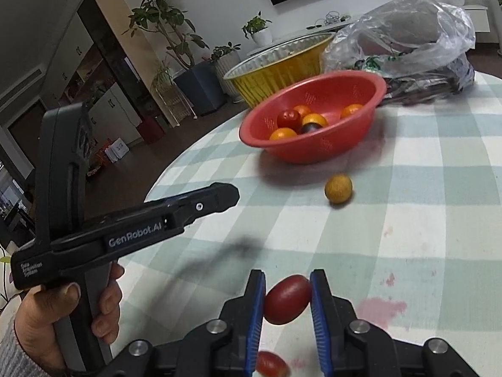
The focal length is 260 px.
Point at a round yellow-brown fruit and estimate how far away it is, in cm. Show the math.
Position in the image: (338, 187)
Opposite edges: (338, 174), (338, 204)
Span in the image = 204 - 174 = 30 px
Physical span ≈ 2.8 cm
Depth = focal length * physical span / span in the image = 260 * 2.8 / 30 = 24.3 cm
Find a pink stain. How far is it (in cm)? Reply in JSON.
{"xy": [376, 310], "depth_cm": 16.2}
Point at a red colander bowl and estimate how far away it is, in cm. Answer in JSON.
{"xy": [328, 93], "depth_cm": 37.0}
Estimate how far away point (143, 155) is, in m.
2.76
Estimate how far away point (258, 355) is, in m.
0.16
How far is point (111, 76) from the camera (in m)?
2.65
